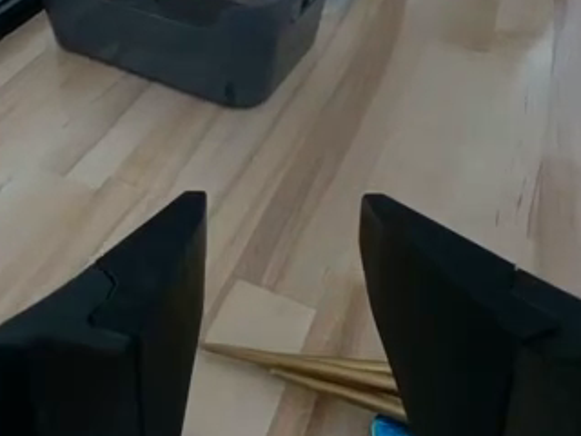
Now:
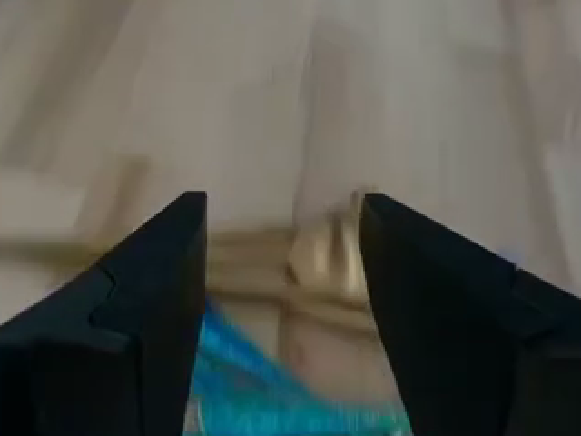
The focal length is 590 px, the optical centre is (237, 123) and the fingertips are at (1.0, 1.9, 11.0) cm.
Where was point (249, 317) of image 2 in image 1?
out of view
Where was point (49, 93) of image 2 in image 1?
[282, 214]
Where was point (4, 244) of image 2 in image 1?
[239, 356]
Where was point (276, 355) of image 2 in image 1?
out of view
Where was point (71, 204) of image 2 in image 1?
[302, 324]
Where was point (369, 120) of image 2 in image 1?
out of view
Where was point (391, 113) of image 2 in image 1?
out of view
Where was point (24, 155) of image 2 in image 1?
[259, 271]
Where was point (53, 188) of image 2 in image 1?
[285, 305]
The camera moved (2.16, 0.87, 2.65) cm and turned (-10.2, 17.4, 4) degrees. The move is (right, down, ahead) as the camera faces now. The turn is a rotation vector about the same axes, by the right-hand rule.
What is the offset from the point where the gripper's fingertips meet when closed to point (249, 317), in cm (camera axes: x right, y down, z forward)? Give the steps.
Same point in image 1: out of view, so can't triangulate
Depth by eye ~ 23.9 cm
Right of the camera = (x - centre x) * depth / focal length = (249 - 237) * 23.9 / 590 = 0.5 cm
Down from the camera = (y - centre y) * depth / focal length = (317 - 123) * 23.9 / 590 = 7.9 cm
Offset = (right, down, depth) - fingertips = (0.5, 7.9, 23.9) - (1.0, 1.9, 11.0) = (-0.5, 6.0, 12.9) cm
If I closed now, would that point be between the fingertips? no
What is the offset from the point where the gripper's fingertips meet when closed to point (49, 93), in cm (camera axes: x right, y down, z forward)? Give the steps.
Same point in image 1: (282, 214)
Lens distortion: small
With the camera's turn undone = (282, 214) rotated by (10.2, -17.4, -4) degrees = (103, 111)
Disparity in x = 103 - 49 = 54 px
Pixels from centre = 103 - 237 = -134 px
Depth = (focal length * move right - pixels from centre * move ahead) / disparity = (590 * 2.16 - (-134) * 2.65) / 54 = (1274.4 - (-355.1)) / 54 = 1629.5 / 54 = 30.2 cm
Right of the camera = (x - centre x) * depth / focal length = (49 - 237) * 30.2 / 590 = -9.6 cm
Down from the camera = (y - centre y) * depth / focal length = (93 - 123) * 30.2 / 590 = -1.5 cm
Offset = (right, down, depth) - fingertips = (-9.6, -1.5, 30.2) - (1.0, 1.9, 11.0) = (-10.6, -3.4, 19.2) cm
If I closed now, would that point be between the fingertips? no
